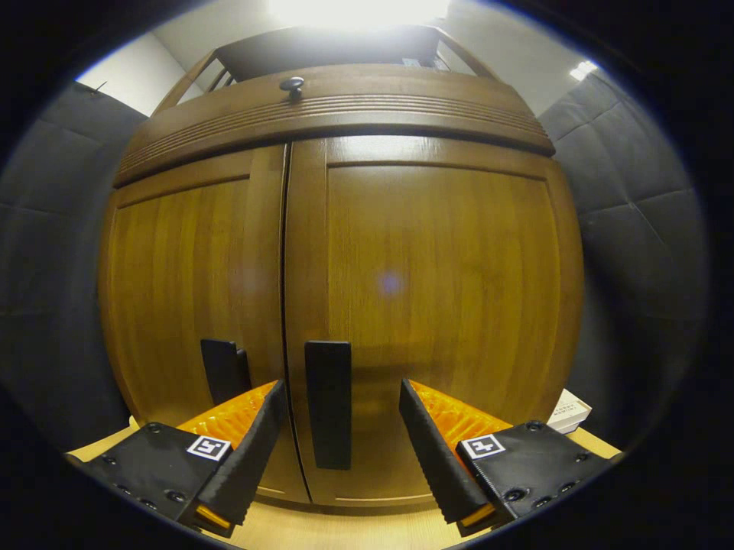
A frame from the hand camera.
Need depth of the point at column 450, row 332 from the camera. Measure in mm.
177 millimeters, roughly.

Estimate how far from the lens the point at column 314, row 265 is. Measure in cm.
About 18.0 centimeters from the camera.

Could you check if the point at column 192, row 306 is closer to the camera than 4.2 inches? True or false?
false

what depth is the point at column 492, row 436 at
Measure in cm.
Estimated at 6.4 centimeters.

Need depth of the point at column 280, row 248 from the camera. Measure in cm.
It's 18.0 centimeters away.

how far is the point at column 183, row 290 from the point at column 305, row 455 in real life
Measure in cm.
I get 21.8 centimeters.

